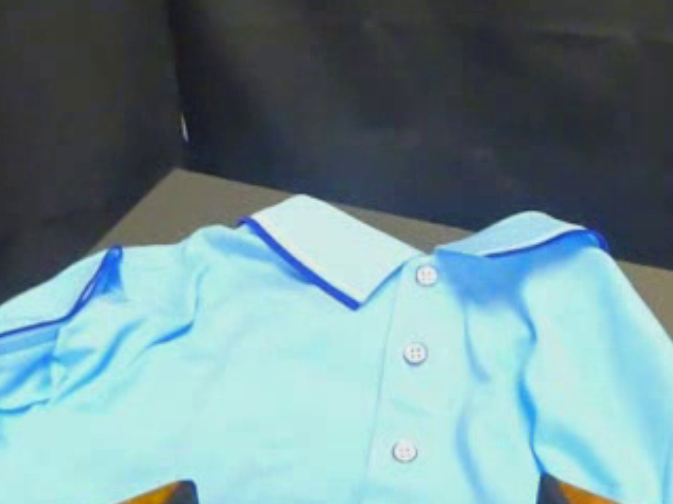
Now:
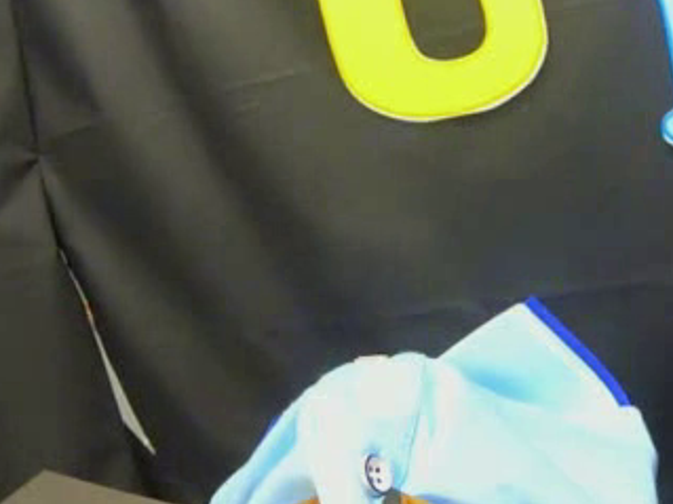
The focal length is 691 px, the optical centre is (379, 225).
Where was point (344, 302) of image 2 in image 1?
[490, 6]
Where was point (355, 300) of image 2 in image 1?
[503, 6]
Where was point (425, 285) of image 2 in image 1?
[585, 7]
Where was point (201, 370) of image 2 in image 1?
[292, 59]
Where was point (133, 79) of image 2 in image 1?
out of view
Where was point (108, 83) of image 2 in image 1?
out of view
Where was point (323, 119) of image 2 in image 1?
out of view
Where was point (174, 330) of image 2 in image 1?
[263, 26]
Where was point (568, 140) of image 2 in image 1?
out of view
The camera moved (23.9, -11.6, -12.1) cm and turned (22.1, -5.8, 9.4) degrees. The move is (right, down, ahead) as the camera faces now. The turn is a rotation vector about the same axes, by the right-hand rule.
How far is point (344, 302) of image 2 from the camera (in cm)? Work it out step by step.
In image 1: (490, 6)
Lens distortion: too large to triangulate
Depth by eye ≈ 95.7 cm
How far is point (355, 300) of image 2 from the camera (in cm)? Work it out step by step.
In image 1: (503, 6)
Lens distortion: too large to triangulate
Depth by eye ≈ 95.2 cm
